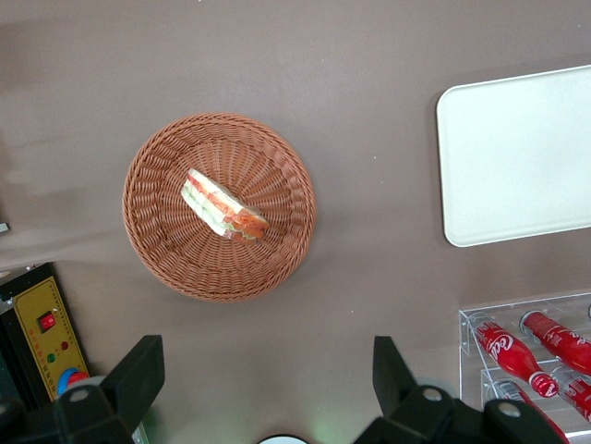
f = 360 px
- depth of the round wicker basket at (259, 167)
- 22.7 in.
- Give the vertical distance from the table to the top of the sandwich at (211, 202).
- 5.1 in.
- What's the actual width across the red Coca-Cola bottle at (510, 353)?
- 1.9 in.
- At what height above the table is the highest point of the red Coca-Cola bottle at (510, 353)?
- 7.2 in.
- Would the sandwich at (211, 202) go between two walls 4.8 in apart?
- Yes.
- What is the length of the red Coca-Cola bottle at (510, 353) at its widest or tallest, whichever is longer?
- 7.1 in.
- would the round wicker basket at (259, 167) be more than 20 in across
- No.
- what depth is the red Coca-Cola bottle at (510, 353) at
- 21.1 in.
